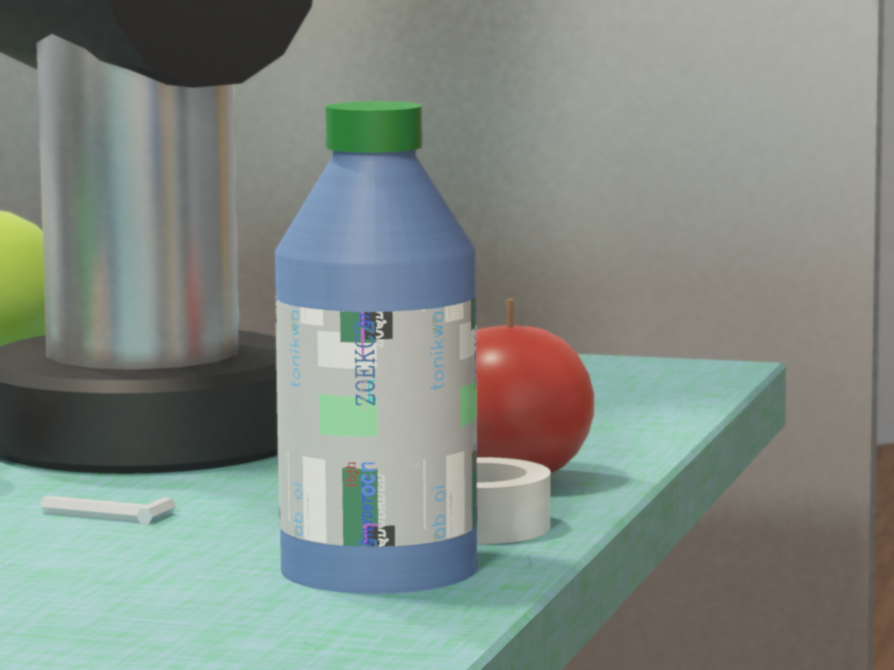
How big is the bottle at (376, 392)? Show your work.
True size ≈ 15.2 cm
Endpoints: (373, 101), (379, 593)
Size in the image = √((379 − 373)² + (593 − 101)²) = 492 px
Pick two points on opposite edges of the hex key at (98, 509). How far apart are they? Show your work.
True size ≈ 4.6 cm
Endpoints: (42, 509), (173, 510)
Size in the image = √((173 − 42)² + (510 − 509)²) = 131 px
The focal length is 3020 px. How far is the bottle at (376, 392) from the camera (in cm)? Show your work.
Distance from the camera = focal length × true size / size in the image = 3020 × 15.2 / 492 = 93.3 cm
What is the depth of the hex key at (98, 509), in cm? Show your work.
Distance from the camera = focal length × true size / size in the image = 3020 × 4.6 / 131 = 106.0 cm
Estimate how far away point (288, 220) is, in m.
1.584
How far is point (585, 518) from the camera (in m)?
1.032
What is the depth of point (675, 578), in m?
1.556
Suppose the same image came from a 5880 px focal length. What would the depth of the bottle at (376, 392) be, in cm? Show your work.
Distance from the camera = focal length × true size / size in the image = 5880 × 15.2 / 492 = 181.7 cm
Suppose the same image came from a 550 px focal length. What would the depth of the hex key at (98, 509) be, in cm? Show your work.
Distance from the camera = focal length × true size / size in the image = 550 × 4.6 / 131 = 19.3 cm
